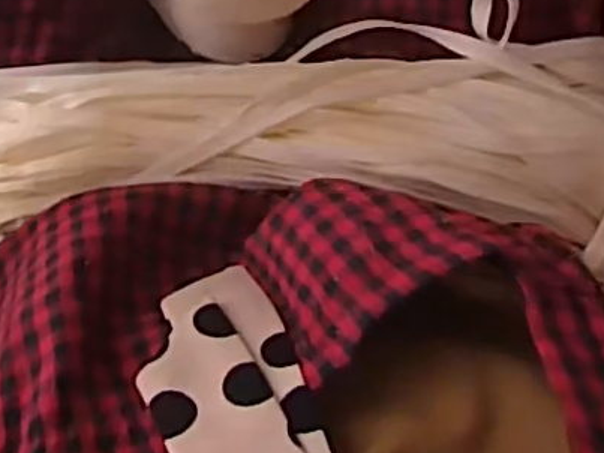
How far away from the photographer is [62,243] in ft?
0.979

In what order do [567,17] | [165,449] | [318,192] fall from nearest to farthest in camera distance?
[165,449]
[318,192]
[567,17]

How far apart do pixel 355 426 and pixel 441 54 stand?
0.199 metres

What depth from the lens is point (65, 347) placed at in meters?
0.265

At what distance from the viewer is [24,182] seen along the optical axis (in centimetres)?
37.1

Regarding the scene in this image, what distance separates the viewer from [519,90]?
0.385 m

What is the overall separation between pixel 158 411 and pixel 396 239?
0.087 m

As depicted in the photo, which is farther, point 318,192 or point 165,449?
point 318,192

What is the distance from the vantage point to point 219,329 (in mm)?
279

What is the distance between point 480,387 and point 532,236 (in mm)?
55

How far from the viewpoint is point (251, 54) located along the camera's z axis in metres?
0.436

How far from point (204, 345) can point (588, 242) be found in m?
0.194

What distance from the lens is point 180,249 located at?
1.054ft

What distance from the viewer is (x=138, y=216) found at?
1.022 feet

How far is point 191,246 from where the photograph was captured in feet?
1.061

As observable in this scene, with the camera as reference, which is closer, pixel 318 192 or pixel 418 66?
pixel 318 192

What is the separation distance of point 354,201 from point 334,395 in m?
0.065

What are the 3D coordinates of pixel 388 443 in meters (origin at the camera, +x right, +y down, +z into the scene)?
(0.024, 0.060, 0.250)

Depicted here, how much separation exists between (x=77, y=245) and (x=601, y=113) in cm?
23.5

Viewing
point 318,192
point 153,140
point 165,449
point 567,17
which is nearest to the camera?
point 165,449

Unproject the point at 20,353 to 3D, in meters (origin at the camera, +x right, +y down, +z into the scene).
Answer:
(-0.086, 0.039, 0.270)

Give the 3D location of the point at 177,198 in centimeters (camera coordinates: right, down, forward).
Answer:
(-4.5, -1.0, 32.3)

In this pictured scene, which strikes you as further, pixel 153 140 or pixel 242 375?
pixel 153 140
